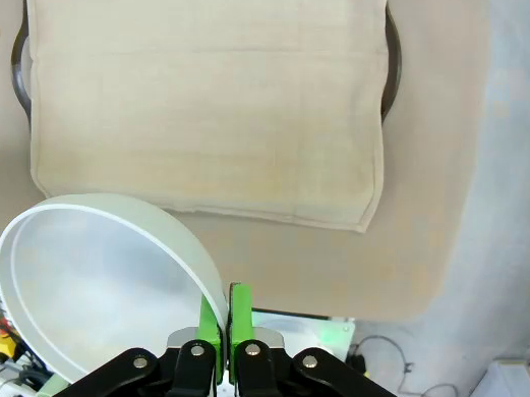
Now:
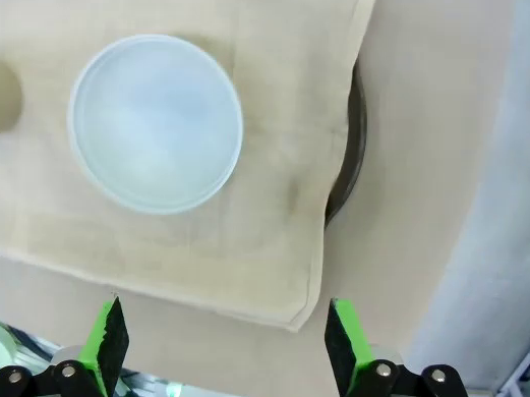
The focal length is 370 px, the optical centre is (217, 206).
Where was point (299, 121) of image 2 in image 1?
[351, 49]
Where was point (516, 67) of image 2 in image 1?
[512, 40]
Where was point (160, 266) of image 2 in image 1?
[249, 179]
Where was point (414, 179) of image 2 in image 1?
[438, 88]
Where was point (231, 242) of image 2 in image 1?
[307, 151]
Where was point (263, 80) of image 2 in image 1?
[323, 21]
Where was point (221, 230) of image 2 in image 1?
[299, 141]
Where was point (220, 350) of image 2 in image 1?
[299, 262]
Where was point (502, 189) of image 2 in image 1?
[513, 156]
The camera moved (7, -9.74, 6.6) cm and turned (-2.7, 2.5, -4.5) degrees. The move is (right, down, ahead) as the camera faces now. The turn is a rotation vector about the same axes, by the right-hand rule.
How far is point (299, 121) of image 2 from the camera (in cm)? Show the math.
In image 1: (351, 49)
Lens distortion: too large to triangulate
Depth ≈ 25.4 cm
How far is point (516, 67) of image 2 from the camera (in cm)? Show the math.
In image 1: (512, 40)
Lens distortion: too large to triangulate
Depth ≈ 88.1 cm
